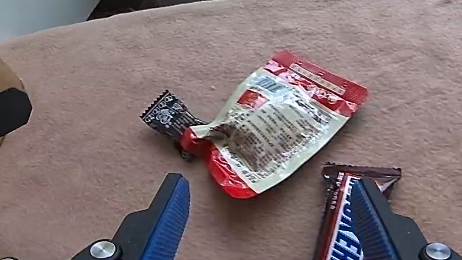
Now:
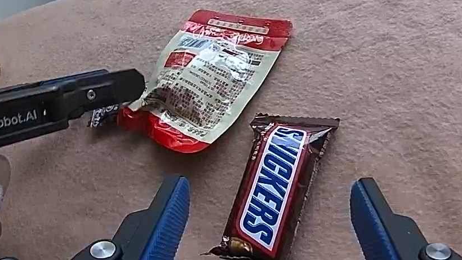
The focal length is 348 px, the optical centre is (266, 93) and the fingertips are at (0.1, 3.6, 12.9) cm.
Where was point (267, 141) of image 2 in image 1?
[344, 191]
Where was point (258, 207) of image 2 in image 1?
[340, 252]
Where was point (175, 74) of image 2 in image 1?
[244, 114]
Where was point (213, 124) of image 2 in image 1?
[267, 173]
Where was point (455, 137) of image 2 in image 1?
out of view
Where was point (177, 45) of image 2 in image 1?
[253, 84]
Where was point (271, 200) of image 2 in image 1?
[352, 245]
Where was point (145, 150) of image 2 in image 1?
[209, 190]
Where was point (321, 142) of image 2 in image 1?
[389, 191]
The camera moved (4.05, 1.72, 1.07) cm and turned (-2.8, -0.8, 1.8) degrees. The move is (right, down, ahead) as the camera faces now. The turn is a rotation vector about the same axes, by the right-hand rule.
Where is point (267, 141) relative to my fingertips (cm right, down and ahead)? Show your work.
Same point in image 1: (344, 191)
Lens distortion: small
Without the rotation = (344, 191) rotated by (2.8, 0.8, -1.8) degrees = (351, 171)
Parallax in x = 351 − 267 = 84 px
Pixels from centre = 351 − 266 = 85 px
Depth = (focal length × move right − pixels from centre × move ahead) / parallax = (348 × 4.05 − 85 × 1.07) / 84 = (1409.4 − 90.95) / 84 = 1318.45 / 84 = 15.7 cm
Right of the camera = (x − centre x) × depth / focal length = (267 − 266) × 15.7 / 348 = 0.0 cm
Down from the camera = (y − centre y) × depth / focal length = (141 − 93) × 15.7 / 348 = 2.2 cm
From the fingertips = (right, down, depth) − fingertips = (0.0, 2.2, 15.7) − (0.1, 3.6, 12.9) = (-0.1, -1.4, 2.8) cm
Between the fingers? no
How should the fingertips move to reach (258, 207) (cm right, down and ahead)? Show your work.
Same point in image 1: (340, 252)
Lens distortion: too large to triangulate
Depth ≈ 13.3 cm
Right of the camera = (x − centre x) × depth / focal length = (258 − 266) × 13.3 / 348 = -0.3 cm
Down from the camera = (y − centre y) × depth / focal length = (207 − 93) × 13.3 / 348 = 4.4 cm
From the fingertips = (right, down, depth) − fingertips = (-0.3, 4.4, 13.3) − (0.1, 3.6, 12.9) = (-0.4, 0.8, 0.4) cm
Between the fingers? yes
